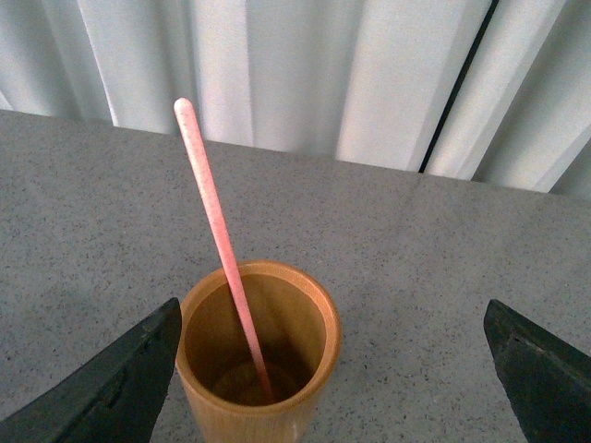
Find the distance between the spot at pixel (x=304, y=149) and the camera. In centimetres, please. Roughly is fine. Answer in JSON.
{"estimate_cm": 53}
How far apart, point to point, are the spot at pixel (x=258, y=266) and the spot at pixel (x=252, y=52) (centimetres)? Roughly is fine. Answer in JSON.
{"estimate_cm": 31}
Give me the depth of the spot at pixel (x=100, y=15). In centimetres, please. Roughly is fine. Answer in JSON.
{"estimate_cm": 40}
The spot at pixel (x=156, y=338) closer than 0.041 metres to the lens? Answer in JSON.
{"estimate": false}
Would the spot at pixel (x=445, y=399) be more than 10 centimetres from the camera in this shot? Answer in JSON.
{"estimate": true}
